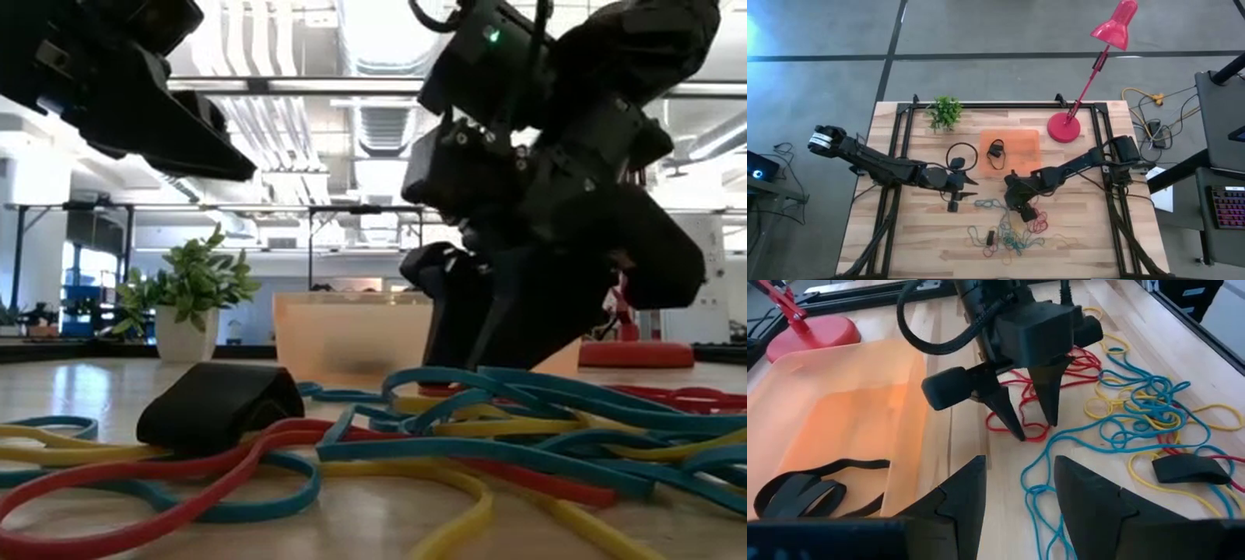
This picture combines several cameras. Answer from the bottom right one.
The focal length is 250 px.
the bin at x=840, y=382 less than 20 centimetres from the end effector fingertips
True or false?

false

